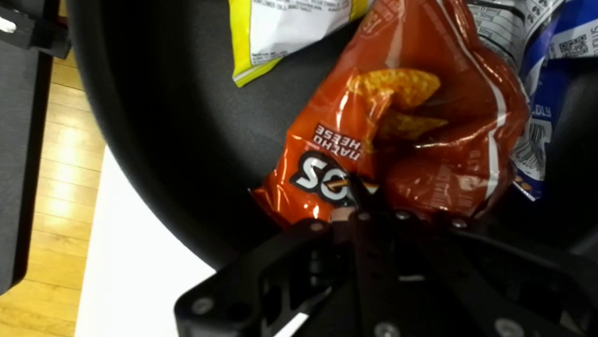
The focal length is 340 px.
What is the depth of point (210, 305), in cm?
8.4
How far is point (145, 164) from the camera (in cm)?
15.0
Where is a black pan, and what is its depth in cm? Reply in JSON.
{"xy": [194, 129], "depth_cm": 18.8}
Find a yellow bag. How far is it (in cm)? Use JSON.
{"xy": [277, 26], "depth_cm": 15.5}
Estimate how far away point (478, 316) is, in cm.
7.3
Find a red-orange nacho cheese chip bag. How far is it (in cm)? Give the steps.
Location: (412, 118)
Edges: (326, 79), (493, 193)
Size in pixels = √((493 - 326)² + (193 - 79)²) = 202 px
Actual size ≈ 8.7 cm
Depth = focal length × actual size / size in pixels = 340 × 8.7 / 202 = 14.6 cm
